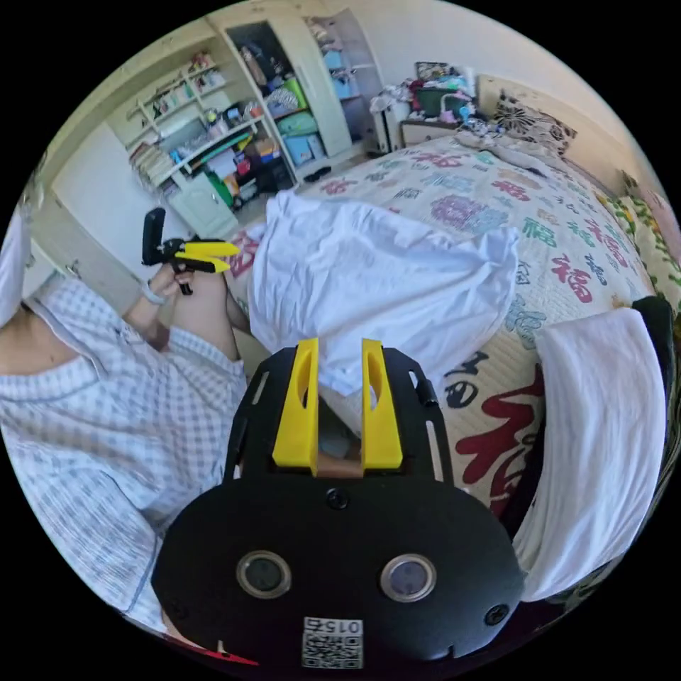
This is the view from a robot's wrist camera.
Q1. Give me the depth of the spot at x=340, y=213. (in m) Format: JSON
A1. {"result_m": 0.37}

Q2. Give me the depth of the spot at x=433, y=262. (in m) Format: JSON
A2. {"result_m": 0.29}

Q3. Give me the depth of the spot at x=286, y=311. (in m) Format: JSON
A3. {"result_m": 0.34}

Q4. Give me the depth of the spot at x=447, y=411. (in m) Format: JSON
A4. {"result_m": 0.21}

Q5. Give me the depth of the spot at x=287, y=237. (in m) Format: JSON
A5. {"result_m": 0.42}

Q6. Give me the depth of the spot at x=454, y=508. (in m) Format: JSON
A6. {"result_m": 0.04}

